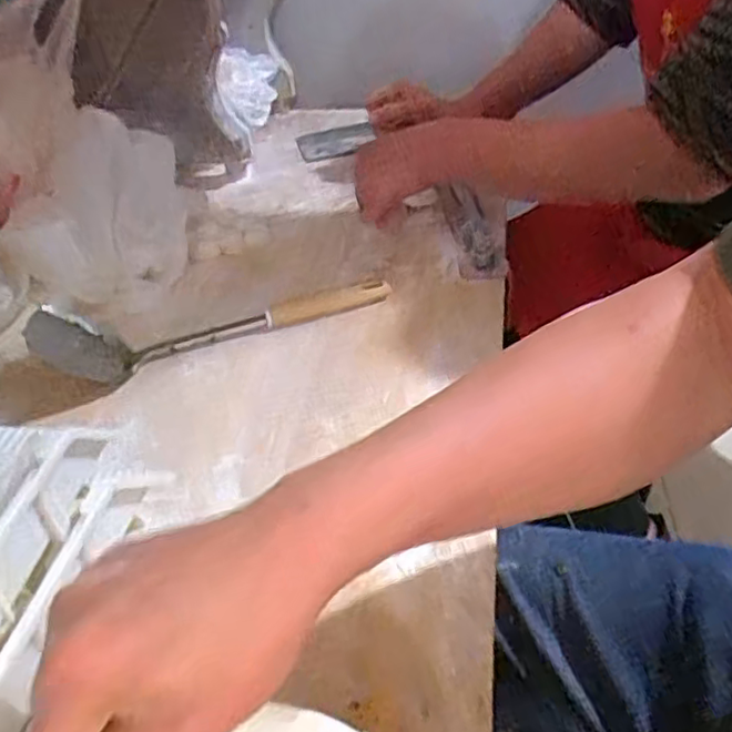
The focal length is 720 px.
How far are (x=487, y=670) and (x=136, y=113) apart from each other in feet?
2.580

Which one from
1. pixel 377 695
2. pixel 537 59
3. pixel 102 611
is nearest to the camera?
pixel 102 611

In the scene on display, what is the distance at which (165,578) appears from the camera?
0.258 m

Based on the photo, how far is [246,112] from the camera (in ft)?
3.254

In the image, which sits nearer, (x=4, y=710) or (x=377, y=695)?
(x=4, y=710)

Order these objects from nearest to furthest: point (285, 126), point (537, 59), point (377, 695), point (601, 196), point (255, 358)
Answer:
point (377, 695)
point (255, 358)
point (601, 196)
point (537, 59)
point (285, 126)

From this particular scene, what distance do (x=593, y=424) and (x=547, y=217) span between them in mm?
510

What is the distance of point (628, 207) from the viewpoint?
2.659ft

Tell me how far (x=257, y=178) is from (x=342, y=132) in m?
0.175

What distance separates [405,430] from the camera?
31.6cm

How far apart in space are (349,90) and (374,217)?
626 mm

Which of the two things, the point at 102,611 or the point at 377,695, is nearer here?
the point at 102,611

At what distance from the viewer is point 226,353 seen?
648 millimetres

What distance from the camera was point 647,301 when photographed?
1.152 feet

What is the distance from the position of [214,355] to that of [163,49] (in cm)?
37.8

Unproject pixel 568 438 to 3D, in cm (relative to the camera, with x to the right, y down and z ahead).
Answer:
(8.9, 3.2, 31.5)

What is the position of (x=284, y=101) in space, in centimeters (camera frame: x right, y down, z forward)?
(-12.7, -41.1, 111.2)

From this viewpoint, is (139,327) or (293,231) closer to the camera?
(139,327)

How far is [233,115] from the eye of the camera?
0.928 metres

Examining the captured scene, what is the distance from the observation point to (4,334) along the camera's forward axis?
0.674 metres

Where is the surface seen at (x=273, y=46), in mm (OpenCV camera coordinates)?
(-139, -480, 1074)

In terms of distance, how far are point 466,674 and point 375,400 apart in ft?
0.816

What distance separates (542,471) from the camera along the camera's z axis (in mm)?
314
